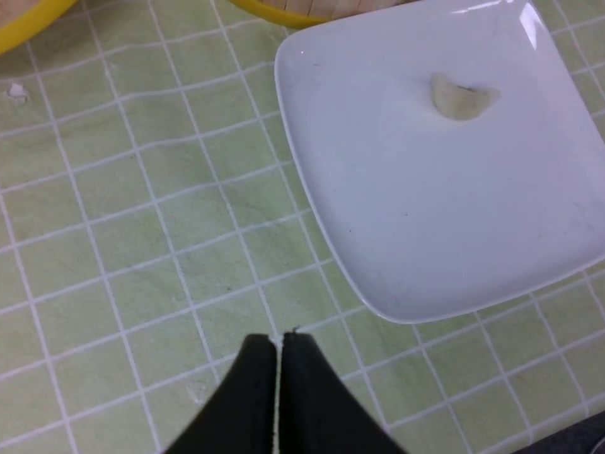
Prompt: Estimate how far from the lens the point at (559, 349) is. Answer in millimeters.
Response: 430 millimeters

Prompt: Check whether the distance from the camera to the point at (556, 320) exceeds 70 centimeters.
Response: no

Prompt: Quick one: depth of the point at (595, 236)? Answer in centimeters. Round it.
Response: 45 centimeters

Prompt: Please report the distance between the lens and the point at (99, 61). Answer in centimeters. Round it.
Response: 42 centimeters

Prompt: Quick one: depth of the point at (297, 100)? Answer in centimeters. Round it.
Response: 43 centimeters

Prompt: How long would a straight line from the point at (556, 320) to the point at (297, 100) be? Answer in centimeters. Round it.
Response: 25 centimeters

